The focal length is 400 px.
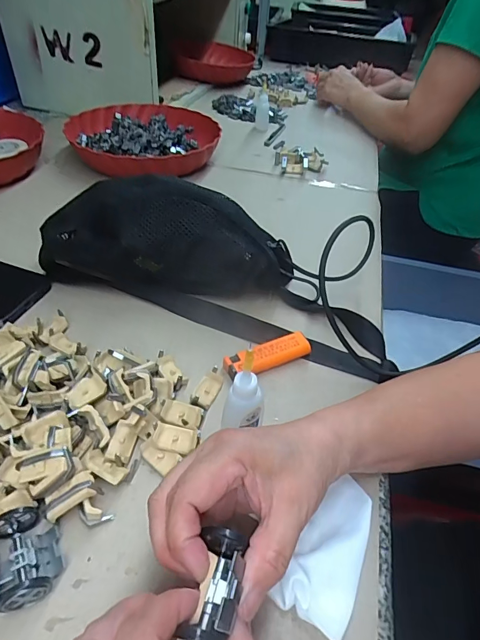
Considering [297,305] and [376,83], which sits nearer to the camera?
[297,305]

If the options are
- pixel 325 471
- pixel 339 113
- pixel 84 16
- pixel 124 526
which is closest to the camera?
pixel 325 471

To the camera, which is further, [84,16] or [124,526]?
[84,16]

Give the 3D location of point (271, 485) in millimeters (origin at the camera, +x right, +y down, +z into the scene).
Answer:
(17, 89, 218)

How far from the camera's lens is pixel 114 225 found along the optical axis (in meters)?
0.380

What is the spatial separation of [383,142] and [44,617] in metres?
0.855

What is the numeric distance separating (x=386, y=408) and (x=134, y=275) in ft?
0.844

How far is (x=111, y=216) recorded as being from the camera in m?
0.383

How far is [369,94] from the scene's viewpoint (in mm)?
896

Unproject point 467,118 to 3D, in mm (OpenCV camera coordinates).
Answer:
(408, -361, 725)

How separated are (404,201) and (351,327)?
22.58 inches

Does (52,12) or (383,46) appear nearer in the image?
(52,12)

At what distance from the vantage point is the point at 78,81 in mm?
783

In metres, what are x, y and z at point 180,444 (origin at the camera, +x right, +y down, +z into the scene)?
(-0.043, 0.090, 0.295)

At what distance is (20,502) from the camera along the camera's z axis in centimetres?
25.8

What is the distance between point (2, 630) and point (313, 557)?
0.177 metres

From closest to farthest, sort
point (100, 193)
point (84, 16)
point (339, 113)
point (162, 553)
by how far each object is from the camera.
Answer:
point (162, 553) < point (100, 193) < point (84, 16) < point (339, 113)

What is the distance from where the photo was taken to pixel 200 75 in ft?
3.469

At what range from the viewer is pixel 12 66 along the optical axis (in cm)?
79.3

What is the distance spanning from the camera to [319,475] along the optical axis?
0.754ft

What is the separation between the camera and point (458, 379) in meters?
0.303

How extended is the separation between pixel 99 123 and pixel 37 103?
0.749 feet

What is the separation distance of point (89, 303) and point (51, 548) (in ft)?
0.771
